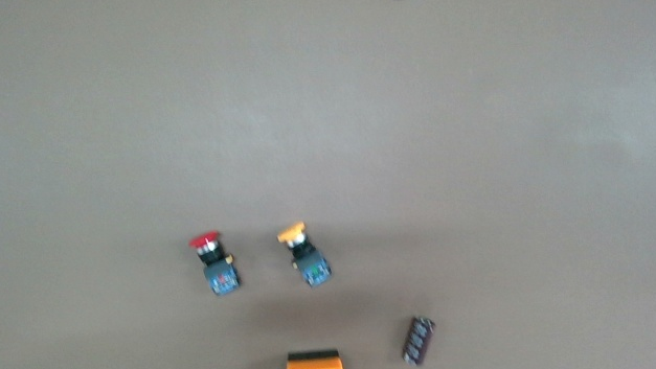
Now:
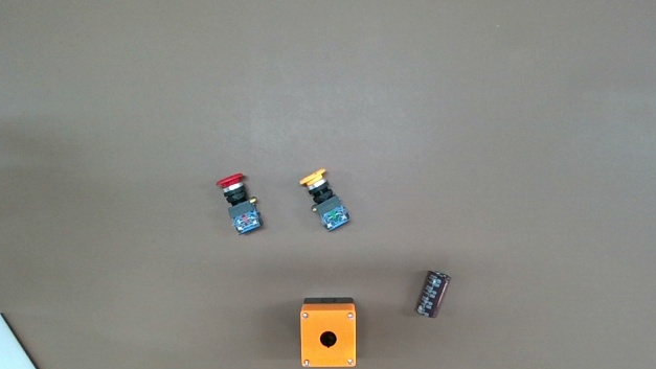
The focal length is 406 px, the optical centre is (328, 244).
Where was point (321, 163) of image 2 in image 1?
[299, 215]
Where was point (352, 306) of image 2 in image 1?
[338, 362]
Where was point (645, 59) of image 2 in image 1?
[608, 102]
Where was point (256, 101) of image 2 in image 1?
[228, 155]
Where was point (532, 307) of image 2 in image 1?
[514, 346]
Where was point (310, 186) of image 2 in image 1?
[289, 242]
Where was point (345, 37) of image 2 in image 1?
[318, 85]
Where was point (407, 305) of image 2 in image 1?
[393, 353]
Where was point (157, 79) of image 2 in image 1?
[118, 134]
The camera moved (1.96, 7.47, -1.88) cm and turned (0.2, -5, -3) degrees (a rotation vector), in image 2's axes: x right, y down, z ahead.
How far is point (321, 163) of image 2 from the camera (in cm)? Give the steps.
Same point in image 1: (299, 215)
Lens distortion: small
Corrected for the turn = (299, 215) rotated by (-0.2, 5, 3) degrees = (336, 216)
Disparity in y = 216 - 163 = 53 px
Pixels from centre = 216 - 244 = -28 px
Depth = (focal length * move down - pixels from centre * move ahead) / disparity = (406 * 7.47 - (-28) * (-1.88)) / 53 = (3032.82 - 52.64) / 53 = 2980.18 / 53 = 56.2 cm
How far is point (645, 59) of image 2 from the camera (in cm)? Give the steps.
Same point in image 1: (608, 102)
Lens distortion: small
Corrected for the turn = (608, 102) rotated by (-0.2, 5, 3) degrees = (671, 111)
Disparity in y = 111 - 59 = 52 px
Pixels from centre = 111 - 244 = -133 px
Depth = (focal length * move down - pixels from centre * move ahead) / disparity = (406 * 7.47 - (-133) * (-1.88)) / 52 = (3032.82 - 250.04) / 52 = 2782.78 / 52 = 53.5 cm
